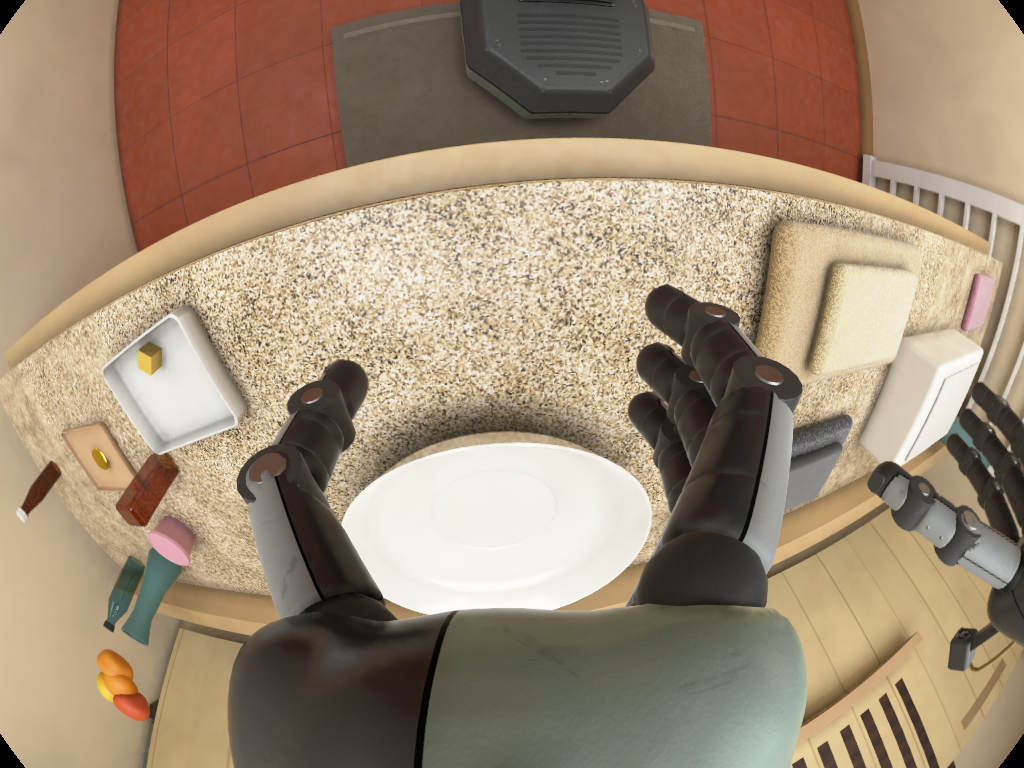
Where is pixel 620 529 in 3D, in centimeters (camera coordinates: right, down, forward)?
(16.3, 21.9, 51.7)

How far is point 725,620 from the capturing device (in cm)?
2.9

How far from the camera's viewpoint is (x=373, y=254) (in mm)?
328

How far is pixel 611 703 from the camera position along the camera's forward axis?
22mm

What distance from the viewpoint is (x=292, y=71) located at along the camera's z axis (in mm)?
750

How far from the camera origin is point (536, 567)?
591 mm

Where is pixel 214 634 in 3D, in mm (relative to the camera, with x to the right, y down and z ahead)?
(-1113, 937, 853)

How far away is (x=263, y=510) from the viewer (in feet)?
0.233

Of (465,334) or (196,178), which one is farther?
(196,178)

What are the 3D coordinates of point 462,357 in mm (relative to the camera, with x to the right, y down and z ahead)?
(-53, -28, 398)

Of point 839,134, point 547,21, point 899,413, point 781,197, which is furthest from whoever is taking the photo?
point 839,134

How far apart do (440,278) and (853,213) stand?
0.583m

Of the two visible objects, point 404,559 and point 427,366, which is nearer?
point 427,366

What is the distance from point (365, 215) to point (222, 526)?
616 mm

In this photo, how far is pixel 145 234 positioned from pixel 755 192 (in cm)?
187.8

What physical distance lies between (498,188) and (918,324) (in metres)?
0.929

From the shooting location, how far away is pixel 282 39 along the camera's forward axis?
2.206ft

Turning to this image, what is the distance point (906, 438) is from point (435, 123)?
4.791 ft

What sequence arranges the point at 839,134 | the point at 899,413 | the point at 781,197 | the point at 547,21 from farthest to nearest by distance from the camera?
1. the point at 839,134
2. the point at 547,21
3. the point at 899,413
4. the point at 781,197

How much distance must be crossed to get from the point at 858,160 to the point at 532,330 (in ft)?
6.803

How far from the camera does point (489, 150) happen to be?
1.168 feet

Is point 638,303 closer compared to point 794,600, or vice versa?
point 638,303

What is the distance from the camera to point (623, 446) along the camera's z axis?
49.7 cm
